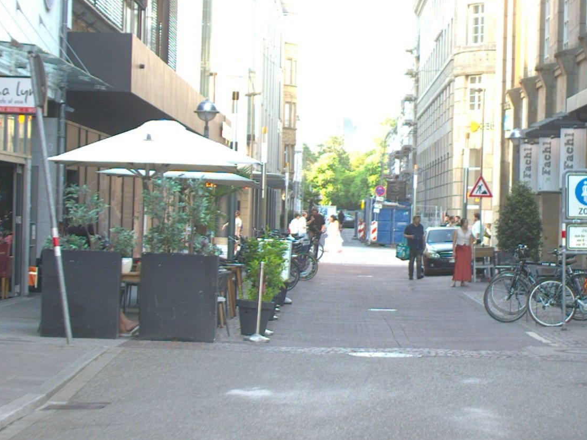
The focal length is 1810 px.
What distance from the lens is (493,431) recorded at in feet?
43.6

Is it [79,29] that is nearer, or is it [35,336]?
[35,336]

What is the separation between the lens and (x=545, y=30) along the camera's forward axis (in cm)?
6221

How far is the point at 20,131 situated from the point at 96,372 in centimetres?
1061

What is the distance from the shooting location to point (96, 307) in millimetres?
20704

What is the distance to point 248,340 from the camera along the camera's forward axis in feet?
71.1

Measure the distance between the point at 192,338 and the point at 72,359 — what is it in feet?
9.46

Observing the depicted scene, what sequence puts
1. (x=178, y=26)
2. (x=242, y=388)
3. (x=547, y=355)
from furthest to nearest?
(x=178, y=26) → (x=547, y=355) → (x=242, y=388)

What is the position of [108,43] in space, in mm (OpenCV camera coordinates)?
(-3270, -3107, 32023)

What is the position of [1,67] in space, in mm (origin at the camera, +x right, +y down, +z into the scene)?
(-4084, -2123, 25280)

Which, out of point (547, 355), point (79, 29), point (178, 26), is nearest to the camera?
point (547, 355)

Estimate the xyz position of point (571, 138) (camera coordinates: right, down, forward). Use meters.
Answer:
(7.37, -2.16, 48.09)

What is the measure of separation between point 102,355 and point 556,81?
39.5 metres

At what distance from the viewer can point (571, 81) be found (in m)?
52.7

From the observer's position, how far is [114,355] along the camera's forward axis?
61.5 feet

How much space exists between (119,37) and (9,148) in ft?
20.4

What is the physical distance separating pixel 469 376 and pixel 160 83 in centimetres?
1741

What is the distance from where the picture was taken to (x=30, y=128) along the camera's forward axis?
2797 centimetres

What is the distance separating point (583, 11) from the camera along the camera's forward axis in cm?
5249

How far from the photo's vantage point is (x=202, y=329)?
20.7 meters

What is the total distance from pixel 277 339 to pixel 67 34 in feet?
35.3

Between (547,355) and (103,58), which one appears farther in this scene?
(103,58)
